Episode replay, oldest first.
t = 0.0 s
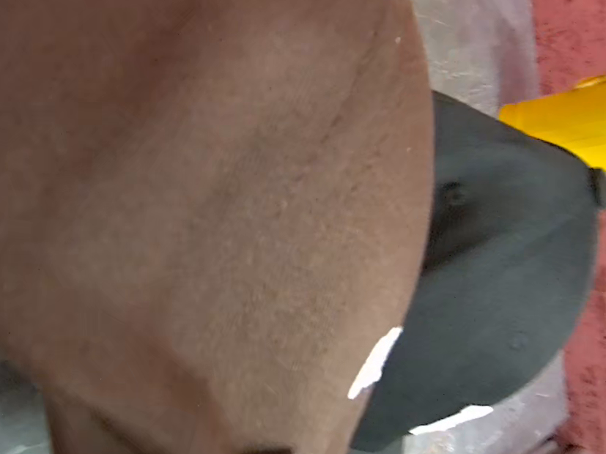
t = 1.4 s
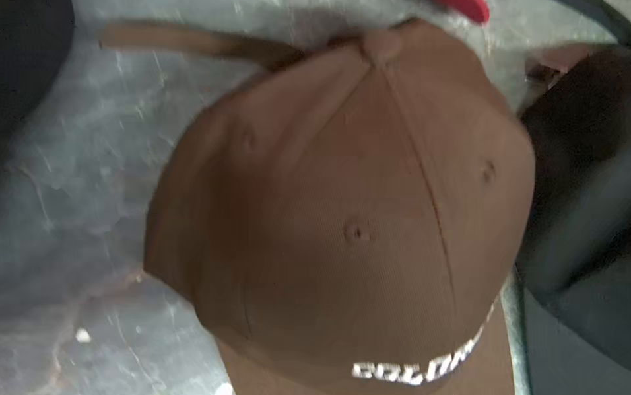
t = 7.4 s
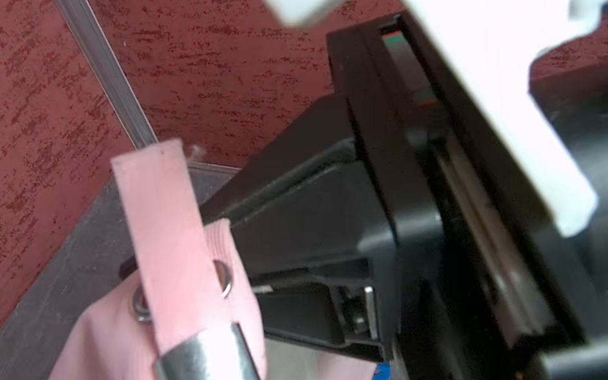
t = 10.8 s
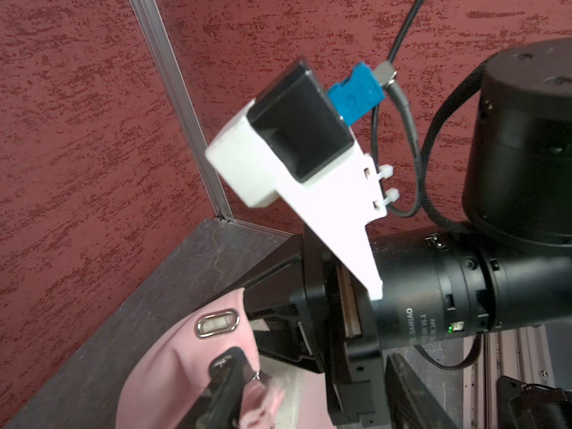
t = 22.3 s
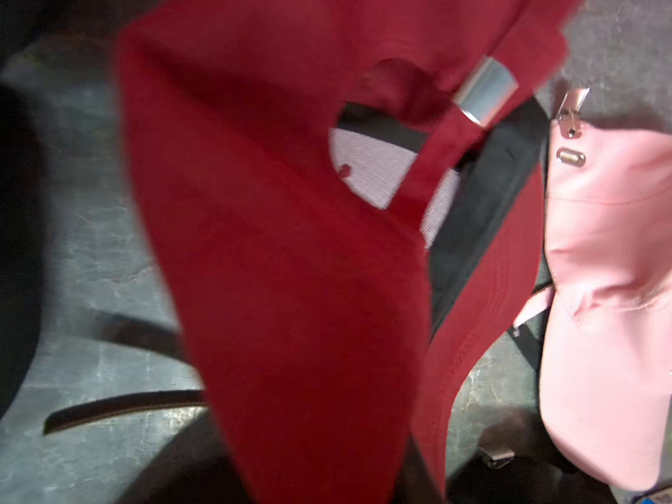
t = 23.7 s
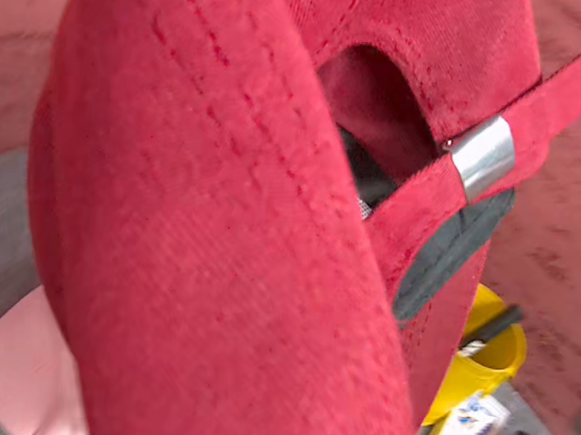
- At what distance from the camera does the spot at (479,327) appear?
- 54.3 centimetres
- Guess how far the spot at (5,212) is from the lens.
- 52.9 centimetres
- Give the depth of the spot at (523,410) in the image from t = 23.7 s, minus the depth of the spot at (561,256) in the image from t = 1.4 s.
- 39.6 centimetres
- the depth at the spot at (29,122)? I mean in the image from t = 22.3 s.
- 14.3 centimetres
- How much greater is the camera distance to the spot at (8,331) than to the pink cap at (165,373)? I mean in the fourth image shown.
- 35.7 centimetres
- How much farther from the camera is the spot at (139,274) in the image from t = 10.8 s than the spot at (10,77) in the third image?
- 12.4 centimetres
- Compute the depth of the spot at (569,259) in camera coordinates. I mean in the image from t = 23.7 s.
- 62.5 centimetres
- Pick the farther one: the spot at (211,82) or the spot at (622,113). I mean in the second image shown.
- The spot at (211,82)
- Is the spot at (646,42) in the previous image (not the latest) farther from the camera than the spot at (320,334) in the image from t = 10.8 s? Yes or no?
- Yes
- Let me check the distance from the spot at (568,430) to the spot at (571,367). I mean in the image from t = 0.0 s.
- 7.3 centimetres
